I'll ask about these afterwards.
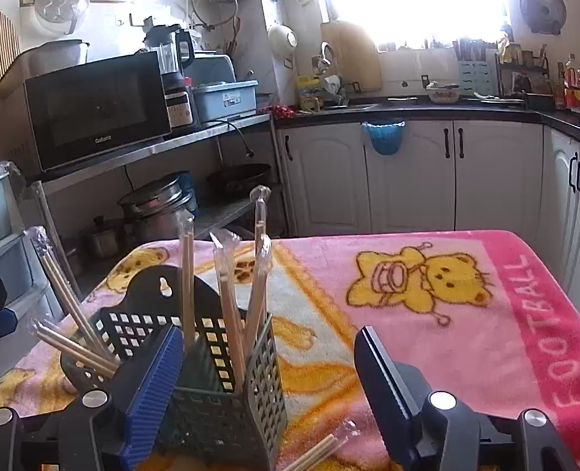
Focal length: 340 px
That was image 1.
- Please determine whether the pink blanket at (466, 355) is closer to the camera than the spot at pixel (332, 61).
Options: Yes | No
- Yes
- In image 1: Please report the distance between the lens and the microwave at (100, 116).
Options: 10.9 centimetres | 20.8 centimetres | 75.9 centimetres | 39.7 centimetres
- 75.9 centimetres
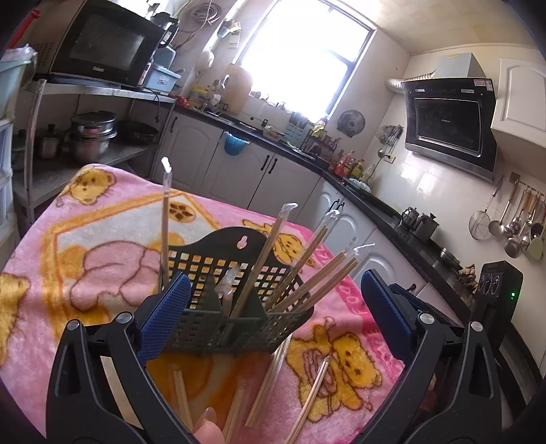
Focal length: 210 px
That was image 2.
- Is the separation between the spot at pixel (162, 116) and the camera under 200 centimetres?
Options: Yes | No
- Yes
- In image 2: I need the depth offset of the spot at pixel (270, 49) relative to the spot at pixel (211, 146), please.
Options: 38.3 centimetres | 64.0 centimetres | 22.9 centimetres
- 22.9 centimetres
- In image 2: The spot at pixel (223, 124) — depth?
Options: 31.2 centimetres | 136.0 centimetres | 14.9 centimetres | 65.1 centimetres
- 136.0 centimetres
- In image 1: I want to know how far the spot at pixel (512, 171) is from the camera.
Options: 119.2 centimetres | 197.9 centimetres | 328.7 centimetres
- 119.2 centimetres
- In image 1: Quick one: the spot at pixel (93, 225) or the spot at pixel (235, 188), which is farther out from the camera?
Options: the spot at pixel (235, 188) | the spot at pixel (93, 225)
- the spot at pixel (235, 188)
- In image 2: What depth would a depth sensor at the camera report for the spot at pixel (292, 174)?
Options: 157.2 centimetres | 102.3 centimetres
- 157.2 centimetres
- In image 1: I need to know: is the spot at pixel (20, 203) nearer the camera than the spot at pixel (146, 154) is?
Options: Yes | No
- Yes
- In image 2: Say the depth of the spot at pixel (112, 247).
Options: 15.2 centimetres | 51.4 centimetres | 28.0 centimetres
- 28.0 centimetres
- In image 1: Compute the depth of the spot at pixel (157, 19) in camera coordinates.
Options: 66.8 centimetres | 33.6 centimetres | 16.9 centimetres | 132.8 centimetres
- 132.8 centimetres
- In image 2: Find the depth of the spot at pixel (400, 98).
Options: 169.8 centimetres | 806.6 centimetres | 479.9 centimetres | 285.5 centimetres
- 169.8 centimetres
